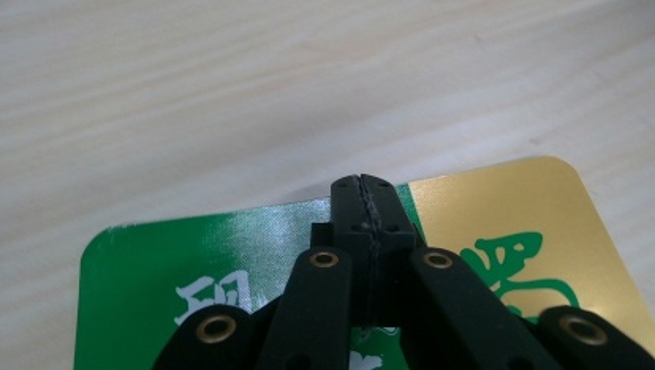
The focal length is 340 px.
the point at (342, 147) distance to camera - 12.7 centimeters.
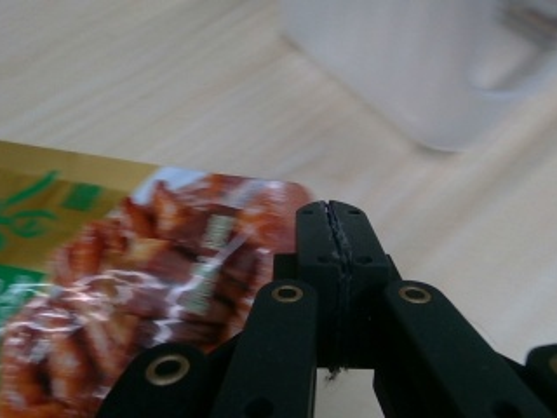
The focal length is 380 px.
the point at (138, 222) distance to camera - 16.2 centimeters.
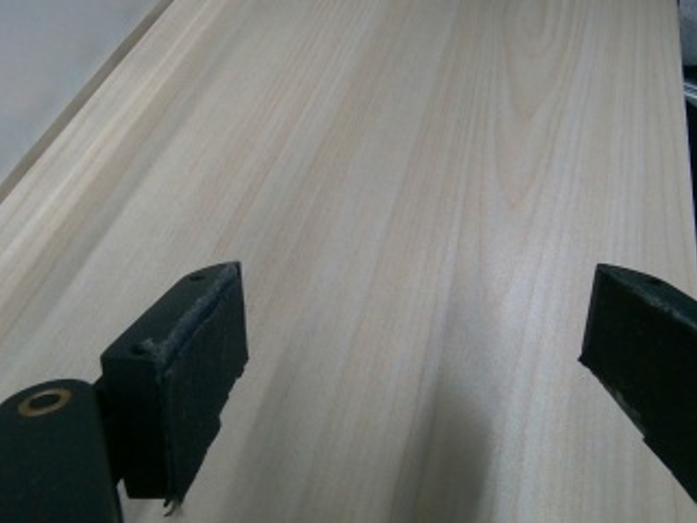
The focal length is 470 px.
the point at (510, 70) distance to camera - 19.1 centimeters.
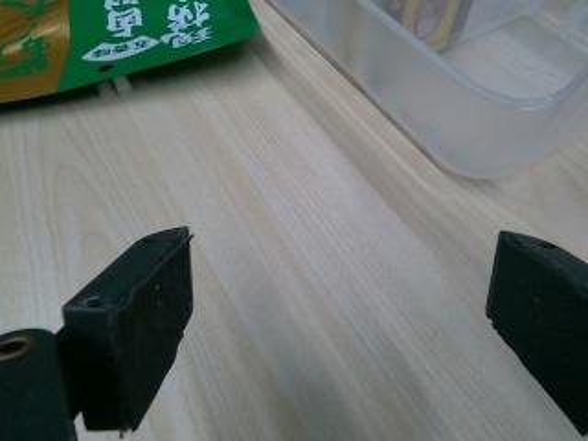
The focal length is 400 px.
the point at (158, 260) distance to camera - 7.9 centimeters.
